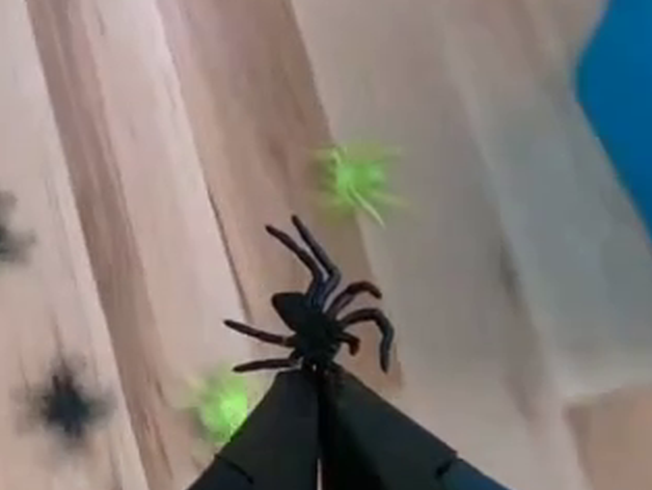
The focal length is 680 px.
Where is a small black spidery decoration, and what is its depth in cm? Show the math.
Position in the image: (65, 407)
Edge pixels: (43, 385), (86, 433)
Apparent span = √((86 − 43)² + (433 − 385)²) = 64 px
Real span ≈ 2.1 cm
Depth = focal length × real span ÷ apparent span = 680 × 2.1 ÷ 64 = 22.3 cm
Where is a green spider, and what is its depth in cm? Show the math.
Position in the image: (356, 162)
Edge pixels: (356, 144), (359, 210)
Apparent span = √((359 − 356)² + (210 − 144)²) = 66 px
Real span ≈ 2.2 cm
Depth = focal length × real span ÷ apparent span = 680 × 2.2 ÷ 66 = 22.7 cm
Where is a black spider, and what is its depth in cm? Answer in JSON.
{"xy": [310, 308], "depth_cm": 12.2}
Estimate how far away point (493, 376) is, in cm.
20.9
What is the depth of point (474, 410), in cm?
20.8
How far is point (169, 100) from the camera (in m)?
0.225
